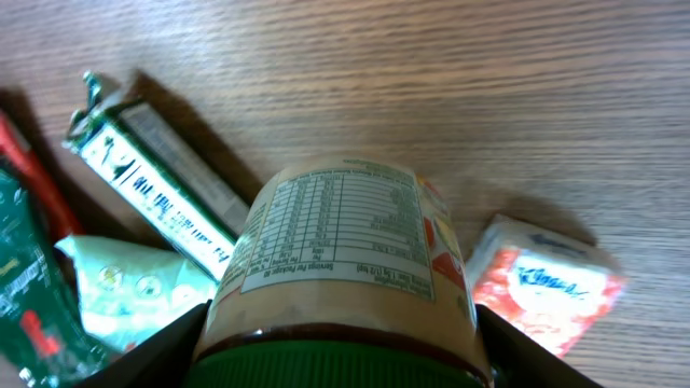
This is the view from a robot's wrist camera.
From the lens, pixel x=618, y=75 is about 0.130 meters away.
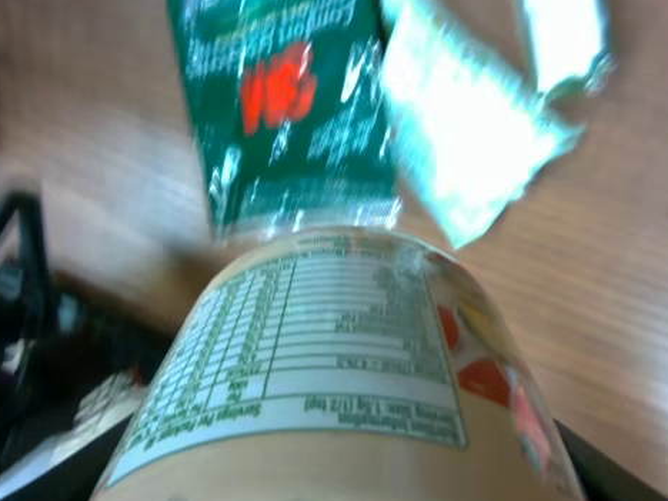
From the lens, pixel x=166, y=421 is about 0.062 meters away.
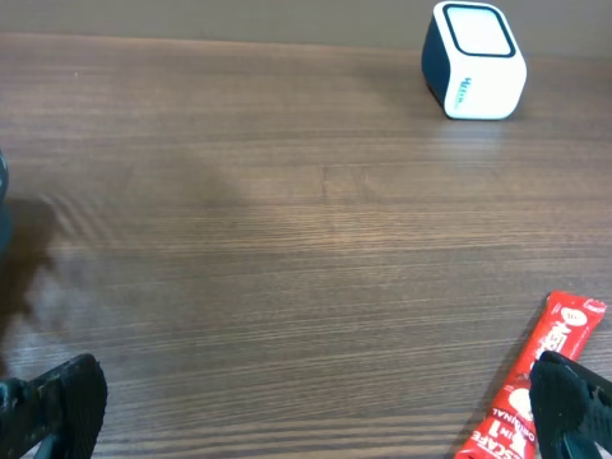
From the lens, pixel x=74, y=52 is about 0.501 meters away.
